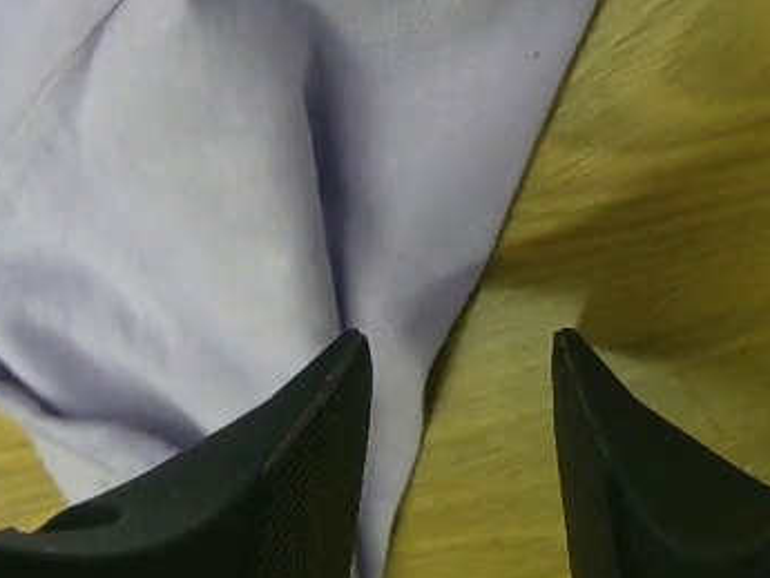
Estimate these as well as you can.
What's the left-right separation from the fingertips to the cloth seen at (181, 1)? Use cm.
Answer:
Looks like 4.3 centimetres to the left.
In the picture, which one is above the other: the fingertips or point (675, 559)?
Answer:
The fingertips appear above point (675, 559) in the picture.
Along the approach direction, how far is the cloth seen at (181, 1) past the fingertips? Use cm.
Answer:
Approx. 3.7 centimetres.
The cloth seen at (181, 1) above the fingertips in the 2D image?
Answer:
Yes.
